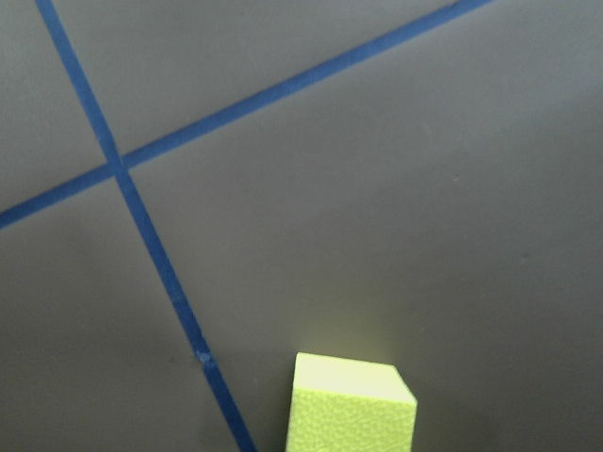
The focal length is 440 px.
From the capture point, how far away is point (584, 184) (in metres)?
0.268

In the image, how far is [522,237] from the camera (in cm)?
26.8

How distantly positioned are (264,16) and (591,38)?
0.203 meters

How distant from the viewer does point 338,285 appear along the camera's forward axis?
26.9cm

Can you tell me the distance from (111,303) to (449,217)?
215 mm

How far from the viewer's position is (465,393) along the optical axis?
0.266 meters

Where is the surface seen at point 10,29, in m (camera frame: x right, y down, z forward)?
(-0.185, -0.127, 0.277)

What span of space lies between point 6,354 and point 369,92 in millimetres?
279

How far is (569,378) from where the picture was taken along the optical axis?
0.870 feet

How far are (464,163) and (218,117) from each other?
155mm

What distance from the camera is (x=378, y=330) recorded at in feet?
0.880

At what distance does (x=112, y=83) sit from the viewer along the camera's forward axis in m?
0.275

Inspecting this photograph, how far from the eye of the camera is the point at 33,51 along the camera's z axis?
0.276 m

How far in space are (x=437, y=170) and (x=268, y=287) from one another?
0.126 metres

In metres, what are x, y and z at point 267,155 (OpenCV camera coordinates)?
(-0.022, -0.045, 0.272)

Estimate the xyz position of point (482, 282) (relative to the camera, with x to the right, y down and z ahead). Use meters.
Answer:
(0.110, 0.033, 0.267)

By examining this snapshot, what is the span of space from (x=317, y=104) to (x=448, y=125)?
8.1 cm

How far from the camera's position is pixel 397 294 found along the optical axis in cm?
26.8
